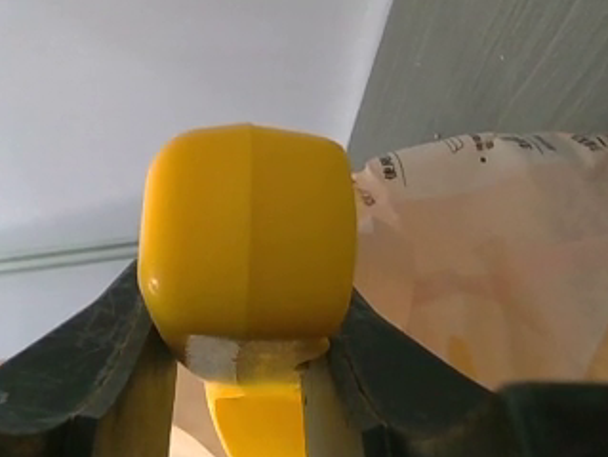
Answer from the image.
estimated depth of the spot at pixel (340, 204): 89 millimetres
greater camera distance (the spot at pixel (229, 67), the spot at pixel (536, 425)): The spot at pixel (229, 67)
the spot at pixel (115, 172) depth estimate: 998 millimetres
